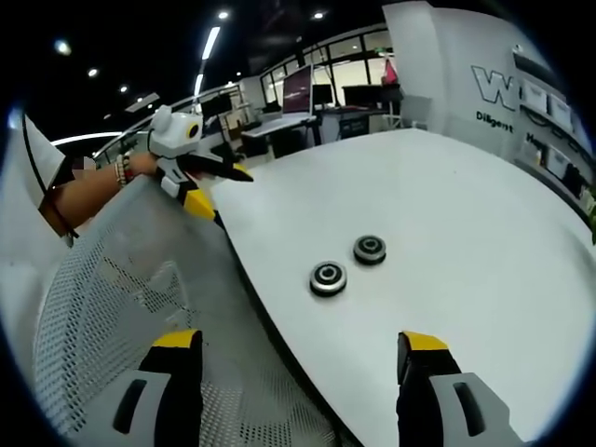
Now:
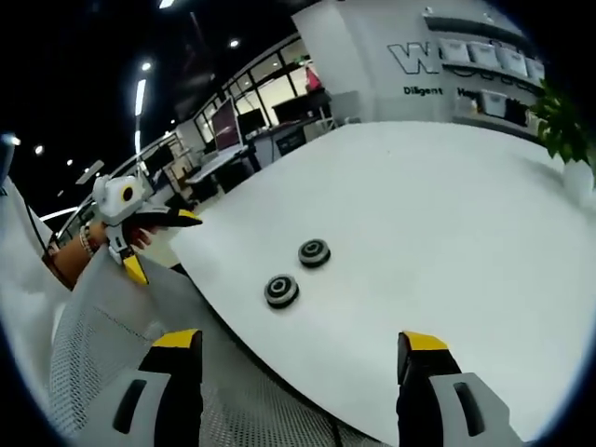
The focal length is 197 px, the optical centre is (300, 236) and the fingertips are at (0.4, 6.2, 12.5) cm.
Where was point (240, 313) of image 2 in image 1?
[276, 288]
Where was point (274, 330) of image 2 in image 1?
[310, 317]
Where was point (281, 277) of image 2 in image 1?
[332, 264]
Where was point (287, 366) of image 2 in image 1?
[313, 360]
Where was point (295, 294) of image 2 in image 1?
[342, 286]
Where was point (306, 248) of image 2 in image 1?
[365, 242]
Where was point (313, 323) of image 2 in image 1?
[352, 321]
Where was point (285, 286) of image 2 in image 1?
[335, 275]
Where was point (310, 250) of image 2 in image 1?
[368, 246]
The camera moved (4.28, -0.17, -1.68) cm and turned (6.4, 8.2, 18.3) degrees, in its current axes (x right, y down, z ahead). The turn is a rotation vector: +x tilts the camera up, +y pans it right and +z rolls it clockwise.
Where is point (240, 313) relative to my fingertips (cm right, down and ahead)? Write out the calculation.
In image 1: (276, 288)
Lens distortion: too large to triangulate
Depth by eye ≈ 23.7 cm
Right of the camera ≈ -7.9 cm
Down from the camera ≈ 10.1 cm
From the fingertips = (right, down, depth) - fingertips = (-7.9, 10.1, 23.7) - (0.4, 6.2, 12.5) = (-8.3, 3.9, 11.2) cm
Is that point where the fingertips would close? no
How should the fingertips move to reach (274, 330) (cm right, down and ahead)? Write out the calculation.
In image 1: (310, 317)
Lens distortion: too large to triangulate
Depth by eye ≈ 20.4 cm
Right of the camera ≈ -3.0 cm
Down from the camera ≈ 10.6 cm
From the fingertips = (right, down, depth) - fingertips = (-3.0, 10.6, 20.4) - (0.4, 6.2, 12.5) = (-3.4, 4.4, 7.9) cm
Is that point where the fingertips would close? no
